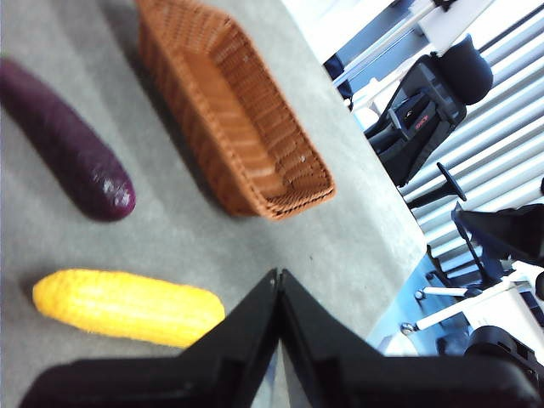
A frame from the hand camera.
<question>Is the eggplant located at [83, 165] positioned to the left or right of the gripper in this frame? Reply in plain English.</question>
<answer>Relative to the gripper, the eggplant located at [83, 165] is on the left.</answer>
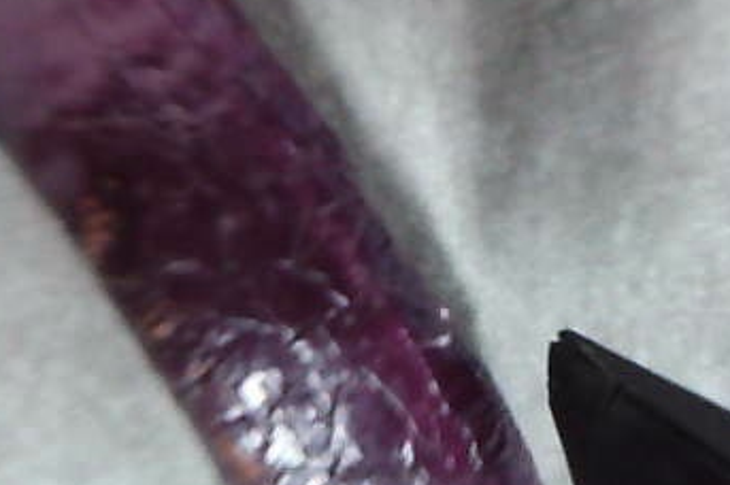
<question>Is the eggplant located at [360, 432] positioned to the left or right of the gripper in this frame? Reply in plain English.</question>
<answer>Relative to the gripper, the eggplant located at [360, 432] is on the right.</answer>
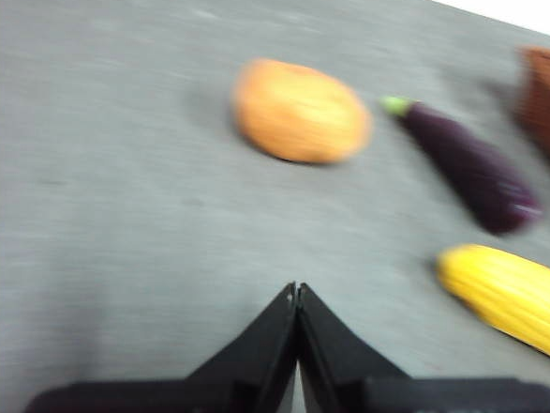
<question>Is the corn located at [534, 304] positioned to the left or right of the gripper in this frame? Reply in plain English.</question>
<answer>Relative to the gripper, the corn located at [534, 304] is on the right.</answer>
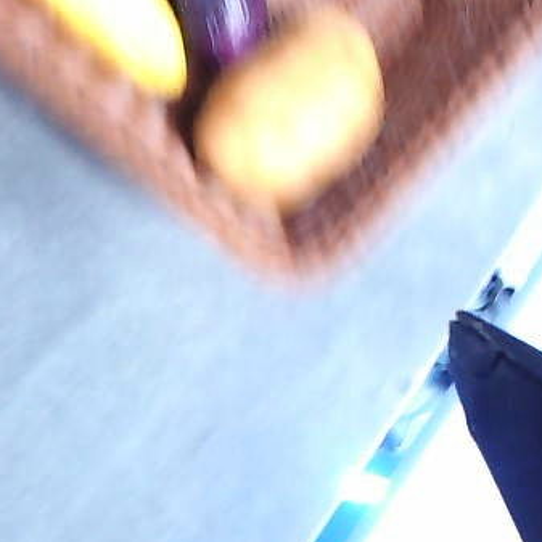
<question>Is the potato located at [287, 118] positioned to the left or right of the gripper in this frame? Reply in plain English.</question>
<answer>Relative to the gripper, the potato located at [287, 118] is on the right.</answer>
